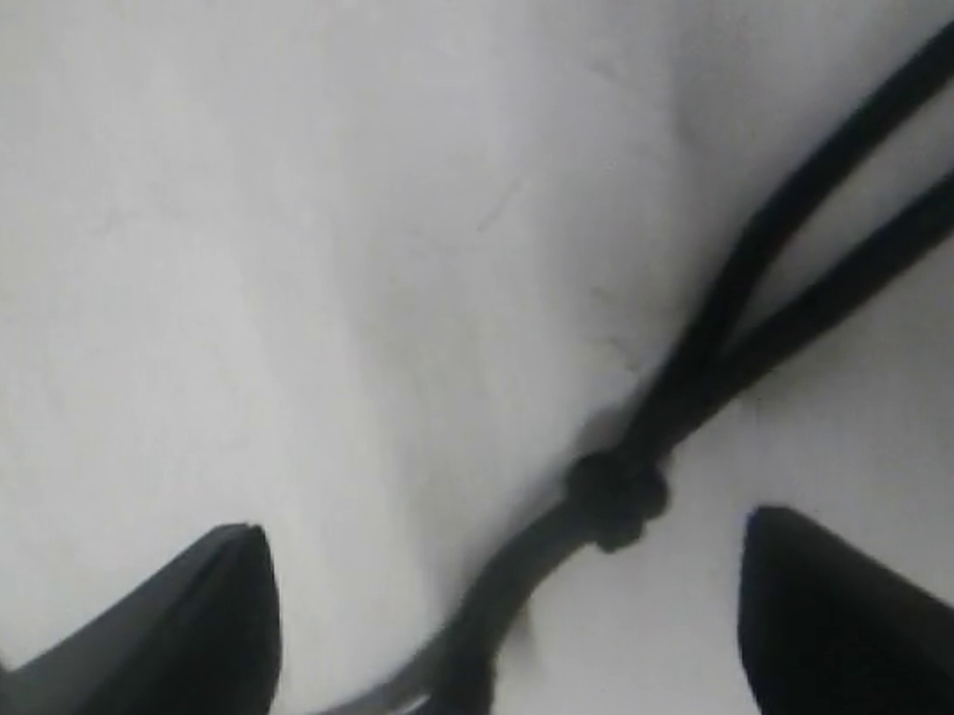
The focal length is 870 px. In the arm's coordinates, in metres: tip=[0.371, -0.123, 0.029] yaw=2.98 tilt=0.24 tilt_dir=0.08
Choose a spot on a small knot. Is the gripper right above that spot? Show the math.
Small knot: at (613, 500)
Going straight down, the gripper lands at: (573, 439)
Gap right in the image ~ 0.010 m
Gap up in the image ~ -0.010 m
Image right, in the arm's axes = (cos(yaw), sin(yaw)) = (cos(2.98), sin(2.98)) = (-0.987, 0.161)
Image up, in the arm's axes = (-sin(yaw), cos(yaw)) = (-0.161, -0.987)
Move = gap right * image right + gap up * image up = 0.010 * (-0.987, 0.161) + (-0.010) * (-0.161, -0.987) = (-0.008, 0.011) m
Goal = tip + move = (0.371, -0.123) + (-0.008, 0.011) = (0.363, -0.112) m
Length of the move = sqrt((-0.008)**2 + 0.011**2) = 0.014 m
Lined up (within 0.02 m)? 0.014 < 0.02, so yes
